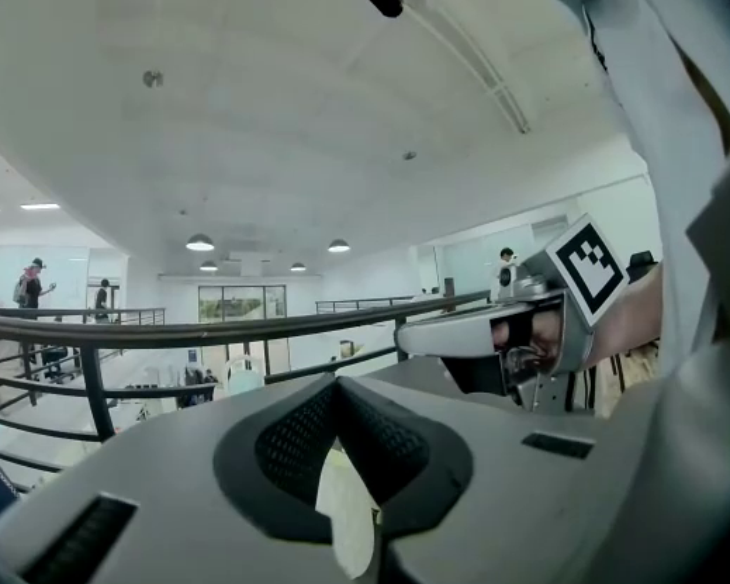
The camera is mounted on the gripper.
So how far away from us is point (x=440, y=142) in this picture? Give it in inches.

125.8 inches

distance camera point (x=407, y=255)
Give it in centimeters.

557.4 centimeters

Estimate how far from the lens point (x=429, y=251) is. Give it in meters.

6.093 meters

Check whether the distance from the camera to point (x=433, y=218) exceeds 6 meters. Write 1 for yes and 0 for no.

0

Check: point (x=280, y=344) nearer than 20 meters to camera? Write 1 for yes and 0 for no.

1

